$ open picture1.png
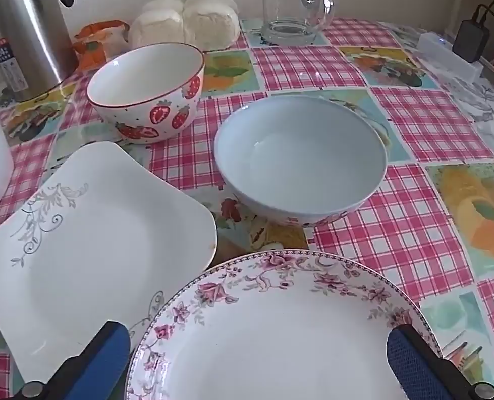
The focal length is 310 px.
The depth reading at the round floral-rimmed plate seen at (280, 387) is 15.4 centimeters.
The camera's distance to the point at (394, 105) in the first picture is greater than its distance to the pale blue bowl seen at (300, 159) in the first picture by 8.5 centimeters.
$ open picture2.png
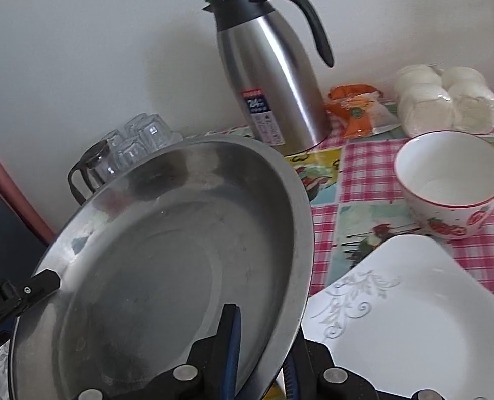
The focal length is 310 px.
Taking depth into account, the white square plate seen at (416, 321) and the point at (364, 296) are 4.9 centimeters apart.
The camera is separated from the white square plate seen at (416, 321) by 20.3 centimeters.
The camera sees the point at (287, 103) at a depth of 42.2 centimeters.
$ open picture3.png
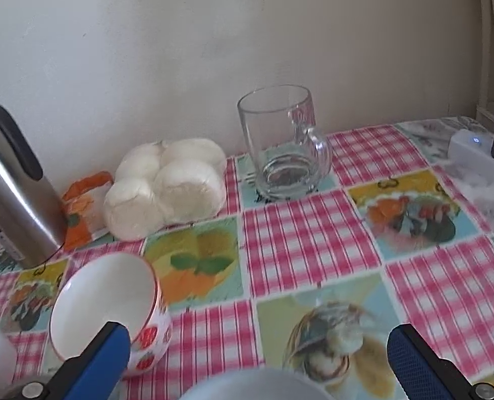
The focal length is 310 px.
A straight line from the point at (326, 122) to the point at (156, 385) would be 43.8 centimeters long.
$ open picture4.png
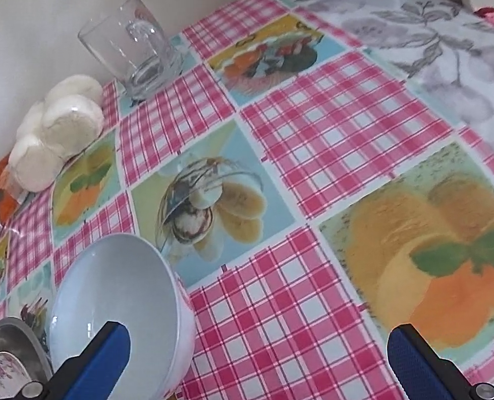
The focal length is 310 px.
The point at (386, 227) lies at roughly 16.8 centimeters from the camera.
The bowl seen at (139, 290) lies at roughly 18.2 centimeters from the camera.
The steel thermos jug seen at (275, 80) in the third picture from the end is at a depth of 40.5 centimeters.
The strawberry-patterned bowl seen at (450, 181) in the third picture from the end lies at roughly 28.3 centimeters from the camera.
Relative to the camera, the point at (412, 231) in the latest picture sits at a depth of 16.1 centimeters.
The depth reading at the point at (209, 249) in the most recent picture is 21.0 centimeters.
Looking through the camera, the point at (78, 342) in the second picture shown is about 17.5 centimeters away.
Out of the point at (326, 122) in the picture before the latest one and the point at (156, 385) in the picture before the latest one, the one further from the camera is the point at (326, 122) in the picture before the latest one.
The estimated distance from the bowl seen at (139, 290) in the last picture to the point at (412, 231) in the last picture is 17.0 centimeters.
